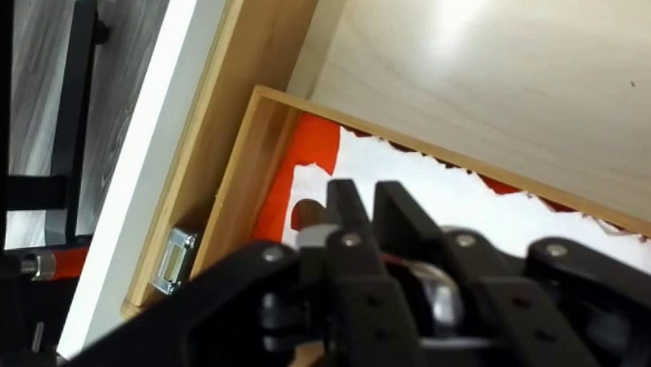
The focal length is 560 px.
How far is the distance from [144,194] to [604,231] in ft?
0.790

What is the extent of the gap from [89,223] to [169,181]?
1292 millimetres

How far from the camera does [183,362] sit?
0.090 meters

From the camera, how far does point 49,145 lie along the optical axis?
154.8 cm

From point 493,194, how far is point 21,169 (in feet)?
5.350

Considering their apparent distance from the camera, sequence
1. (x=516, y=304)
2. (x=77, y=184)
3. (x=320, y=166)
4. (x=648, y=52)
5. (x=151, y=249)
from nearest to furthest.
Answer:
(x=516, y=304) → (x=648, y=52) → (x=151, y=249) → (x=320, y=166) → (x=77, y=184)

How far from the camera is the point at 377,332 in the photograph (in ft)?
0.302

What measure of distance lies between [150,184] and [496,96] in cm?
20.7

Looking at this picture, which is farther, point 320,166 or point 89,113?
point 89,113

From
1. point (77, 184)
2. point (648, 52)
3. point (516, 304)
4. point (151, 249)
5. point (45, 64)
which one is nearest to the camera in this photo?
point (516, 304)

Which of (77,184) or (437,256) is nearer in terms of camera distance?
(437,256)

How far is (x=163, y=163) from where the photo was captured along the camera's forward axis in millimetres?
321

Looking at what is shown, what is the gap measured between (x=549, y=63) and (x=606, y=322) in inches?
9.30

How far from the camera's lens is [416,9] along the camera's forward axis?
353 millimetres

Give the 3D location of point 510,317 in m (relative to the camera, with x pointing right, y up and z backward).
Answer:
(0.030, -0.022, -0.098)

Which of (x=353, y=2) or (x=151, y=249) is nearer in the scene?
(x=151, y=249)

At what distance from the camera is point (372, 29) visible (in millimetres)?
364

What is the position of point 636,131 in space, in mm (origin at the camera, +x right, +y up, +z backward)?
(158, 27, -305)

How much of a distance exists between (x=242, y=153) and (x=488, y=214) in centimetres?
14.1

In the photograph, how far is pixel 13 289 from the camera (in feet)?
1.143

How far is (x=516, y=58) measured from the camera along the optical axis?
329 millimetres

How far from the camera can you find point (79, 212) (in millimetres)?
1504

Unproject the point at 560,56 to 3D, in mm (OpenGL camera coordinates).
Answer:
(128, 70, -320)
